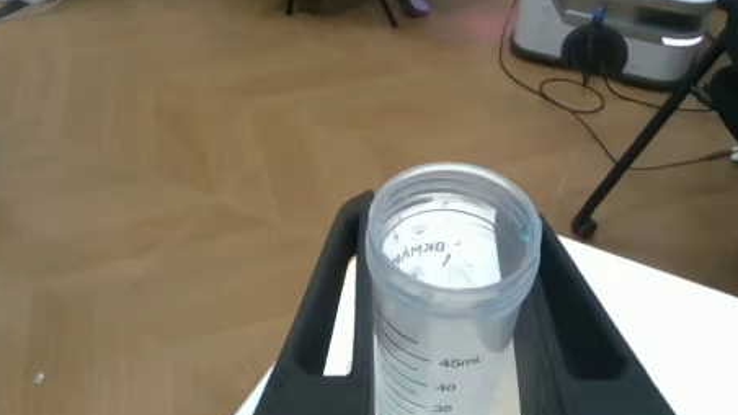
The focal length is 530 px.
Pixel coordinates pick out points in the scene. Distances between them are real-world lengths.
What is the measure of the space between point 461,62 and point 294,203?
2.666 feet

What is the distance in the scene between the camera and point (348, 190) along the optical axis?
54.70 inches

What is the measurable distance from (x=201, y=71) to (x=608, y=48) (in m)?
1.33

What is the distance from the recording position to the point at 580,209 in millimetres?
1293

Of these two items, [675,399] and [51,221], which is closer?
[675,399]

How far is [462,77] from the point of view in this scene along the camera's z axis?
173.6 centimetres

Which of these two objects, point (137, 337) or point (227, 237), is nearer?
point (137, 337)

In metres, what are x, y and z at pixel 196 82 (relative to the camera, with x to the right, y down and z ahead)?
(-0.571, -0.414, 1.801)

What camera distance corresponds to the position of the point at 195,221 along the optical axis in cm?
134.6

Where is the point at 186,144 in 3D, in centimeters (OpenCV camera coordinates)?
(-52.9, -18.1, 157.0)

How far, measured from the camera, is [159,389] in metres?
1.03

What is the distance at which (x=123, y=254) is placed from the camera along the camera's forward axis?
1283mm

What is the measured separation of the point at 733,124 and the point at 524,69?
957 mm

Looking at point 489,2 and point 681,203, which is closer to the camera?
point 681,203

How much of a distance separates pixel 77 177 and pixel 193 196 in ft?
1.19

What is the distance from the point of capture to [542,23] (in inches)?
66.69

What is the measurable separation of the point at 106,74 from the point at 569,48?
1.55m

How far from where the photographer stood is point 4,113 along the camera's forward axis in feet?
5.71

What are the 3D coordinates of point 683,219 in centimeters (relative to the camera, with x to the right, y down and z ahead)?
(77.9, 3.0, 127.0)

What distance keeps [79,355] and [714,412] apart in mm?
1164

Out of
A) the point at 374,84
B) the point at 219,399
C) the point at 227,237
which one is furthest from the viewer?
the point at 374,84

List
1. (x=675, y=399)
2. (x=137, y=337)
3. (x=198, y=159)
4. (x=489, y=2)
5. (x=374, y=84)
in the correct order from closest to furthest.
(x=675, y=399), (x=137, y=337), (x=198, y=159), (x=374, y=84), (x=489, y=2)

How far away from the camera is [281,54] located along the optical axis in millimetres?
1902
